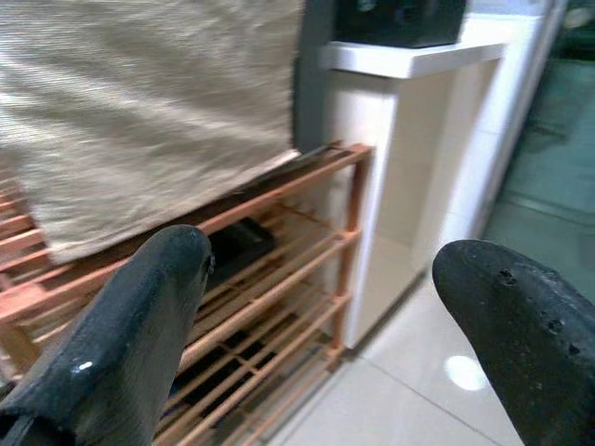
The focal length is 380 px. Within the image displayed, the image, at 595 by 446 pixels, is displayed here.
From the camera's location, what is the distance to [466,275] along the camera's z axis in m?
0.09

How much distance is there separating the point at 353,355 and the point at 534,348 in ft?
3.23

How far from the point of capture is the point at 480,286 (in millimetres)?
81

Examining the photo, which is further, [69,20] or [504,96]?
[504,96]

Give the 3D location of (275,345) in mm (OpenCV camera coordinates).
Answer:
(-41, 260, 754)

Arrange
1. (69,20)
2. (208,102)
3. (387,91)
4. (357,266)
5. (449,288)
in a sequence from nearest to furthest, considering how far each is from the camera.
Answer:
(449,288) → (69,20) → (208,102) → (387,91) → (357,266)

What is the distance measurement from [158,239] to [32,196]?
28.4 centimetres

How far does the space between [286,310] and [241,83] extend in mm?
495

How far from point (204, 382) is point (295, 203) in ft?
1.27

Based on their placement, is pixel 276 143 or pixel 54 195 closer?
pixel 54 195

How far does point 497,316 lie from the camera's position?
3.00 inches

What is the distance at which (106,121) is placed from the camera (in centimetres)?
32.0

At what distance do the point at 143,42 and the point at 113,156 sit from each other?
0.335ft

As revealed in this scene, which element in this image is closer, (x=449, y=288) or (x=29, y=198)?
(x=449, y=288)

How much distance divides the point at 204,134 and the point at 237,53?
0.305ft

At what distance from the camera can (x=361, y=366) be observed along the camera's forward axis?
95.7 centimetres

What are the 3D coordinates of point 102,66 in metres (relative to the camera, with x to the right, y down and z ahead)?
(-0.158, -0.122, 0.305)

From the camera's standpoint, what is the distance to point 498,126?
1.01 metres

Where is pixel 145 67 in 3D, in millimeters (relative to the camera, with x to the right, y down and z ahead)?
(-133, -131, 330)

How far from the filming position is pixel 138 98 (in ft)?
1.10

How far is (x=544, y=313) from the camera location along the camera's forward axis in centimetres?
6.5

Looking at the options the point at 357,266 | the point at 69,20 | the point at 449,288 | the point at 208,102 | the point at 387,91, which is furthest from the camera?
the point at 357,266

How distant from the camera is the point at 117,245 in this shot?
380 millimetres
